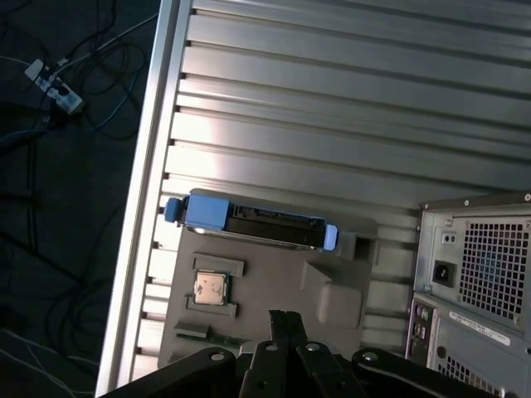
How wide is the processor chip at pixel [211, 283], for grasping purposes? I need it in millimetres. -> 34 millimetres
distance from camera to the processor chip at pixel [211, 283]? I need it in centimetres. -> 35 centimetres
